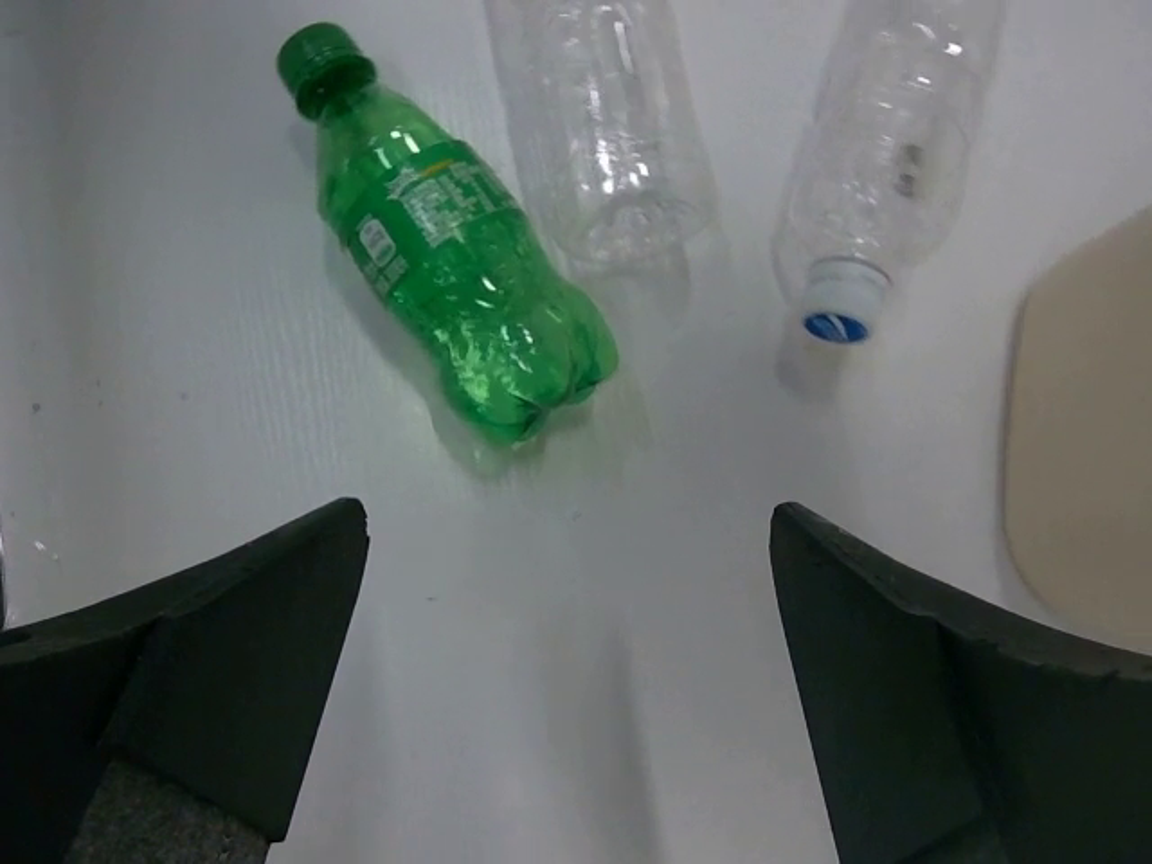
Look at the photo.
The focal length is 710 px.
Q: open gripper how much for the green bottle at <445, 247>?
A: 54 mm
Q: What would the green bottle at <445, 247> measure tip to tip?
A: 157 mm
